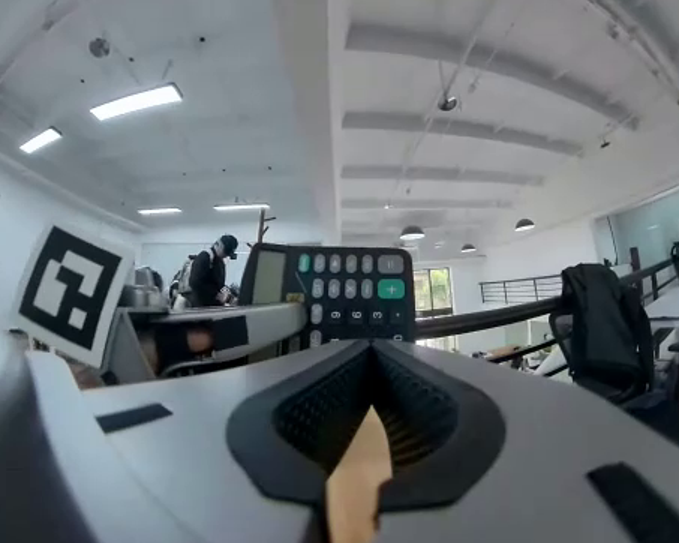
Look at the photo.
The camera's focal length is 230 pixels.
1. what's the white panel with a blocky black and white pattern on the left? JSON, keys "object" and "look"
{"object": "fiducial marker tag", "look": "black square border with a blocky white pattern inside, on a white panel"}
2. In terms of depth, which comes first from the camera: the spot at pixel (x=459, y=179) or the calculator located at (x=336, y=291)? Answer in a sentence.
The nearer one is the calculator located at (x=336, y=291).
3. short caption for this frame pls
Wrist-camera view inside a bright white workspace
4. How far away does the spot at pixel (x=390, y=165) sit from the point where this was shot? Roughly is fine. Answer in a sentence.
I'd say 15 feet.
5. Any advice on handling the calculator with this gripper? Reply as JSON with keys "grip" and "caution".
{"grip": "close gently on the outer edges of the casing", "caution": "avoid pressing the keys or squeezing the display"}
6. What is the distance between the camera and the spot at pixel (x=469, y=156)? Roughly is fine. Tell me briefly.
13 feet from the camera.
